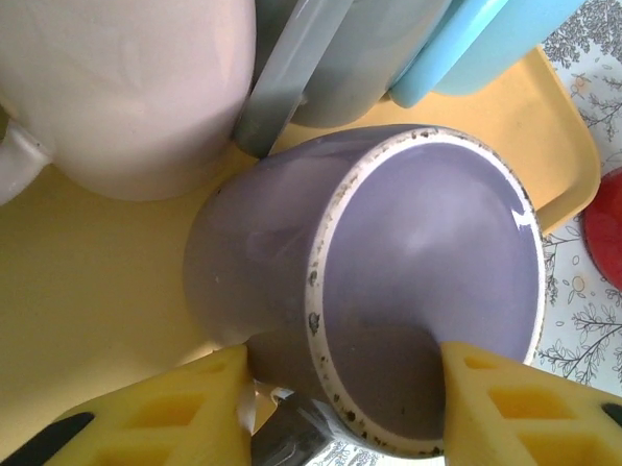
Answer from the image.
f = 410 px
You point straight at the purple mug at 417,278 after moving 1.7 cm right and 1.7 cm up.
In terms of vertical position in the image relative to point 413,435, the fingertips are further up.
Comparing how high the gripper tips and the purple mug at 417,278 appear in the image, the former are lower.
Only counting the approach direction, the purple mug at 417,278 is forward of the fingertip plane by 1.0 cm.
